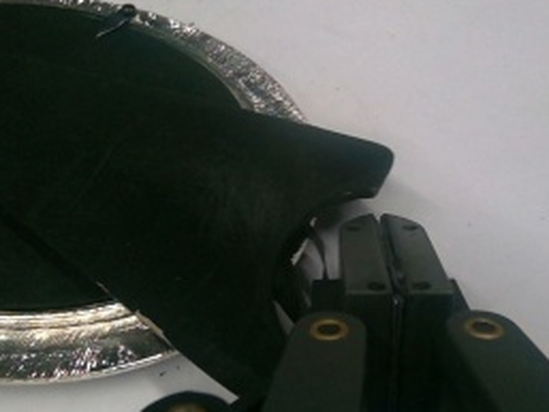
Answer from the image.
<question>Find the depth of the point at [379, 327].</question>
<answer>Around 7.1 centimetres</answer>
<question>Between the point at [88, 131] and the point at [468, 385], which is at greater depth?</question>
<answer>The point at [88, 131]</answer>
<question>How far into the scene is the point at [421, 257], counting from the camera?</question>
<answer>Around 8.0 centimetres</answer>
